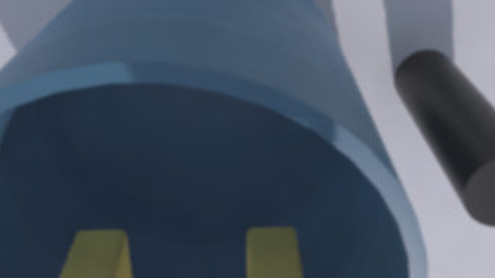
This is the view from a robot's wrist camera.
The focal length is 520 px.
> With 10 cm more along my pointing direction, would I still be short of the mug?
no
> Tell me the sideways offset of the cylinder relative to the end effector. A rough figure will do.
From here, 6 cm to the right.
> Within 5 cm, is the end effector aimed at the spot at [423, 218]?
no
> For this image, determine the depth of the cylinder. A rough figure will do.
Maybe 11 cm.
